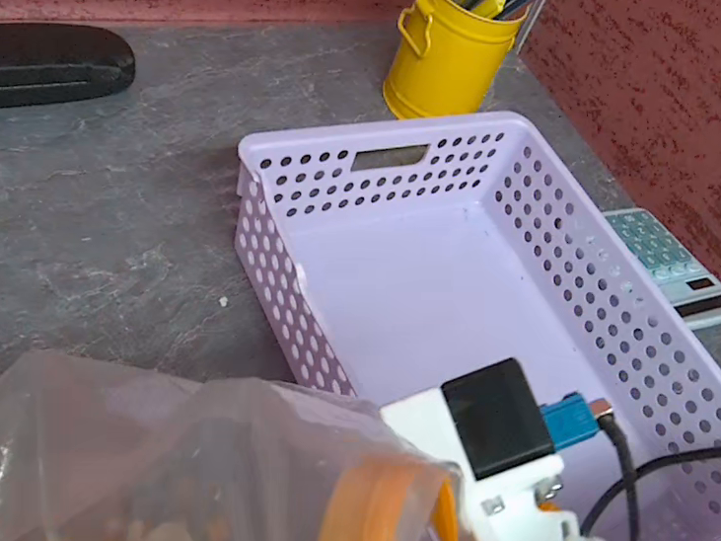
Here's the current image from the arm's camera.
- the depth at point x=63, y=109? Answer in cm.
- ~51.1cm
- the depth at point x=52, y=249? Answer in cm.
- ~43.3cm
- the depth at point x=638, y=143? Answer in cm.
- ~75.4cm
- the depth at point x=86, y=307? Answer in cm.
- ~41.3cm
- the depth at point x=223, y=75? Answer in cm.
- ~59.8cm
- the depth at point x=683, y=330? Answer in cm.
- ~45.5cm
